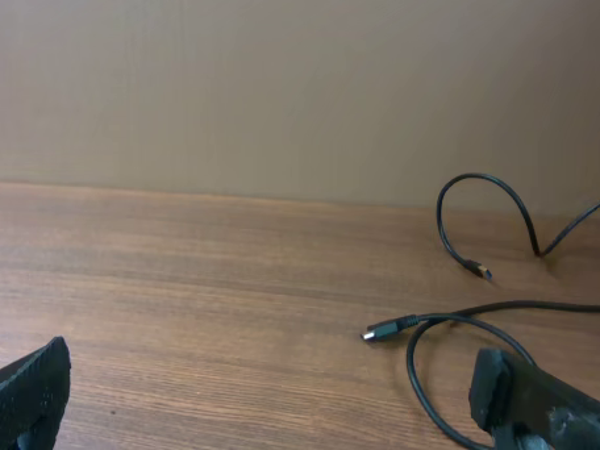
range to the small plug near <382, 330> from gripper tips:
12 in.
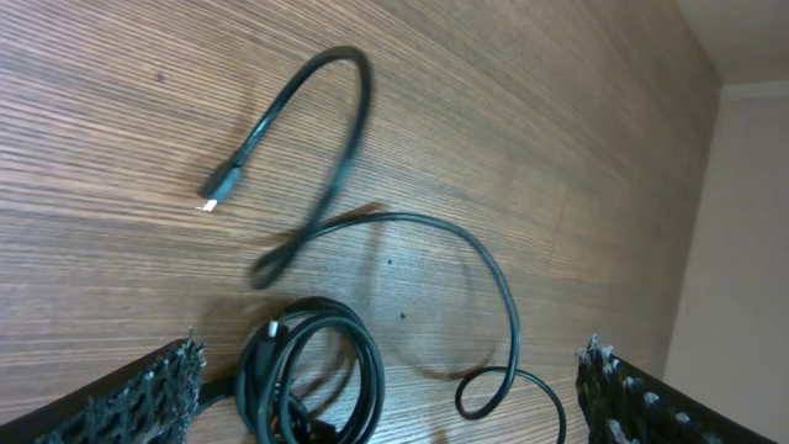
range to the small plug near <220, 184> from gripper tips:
6 in.
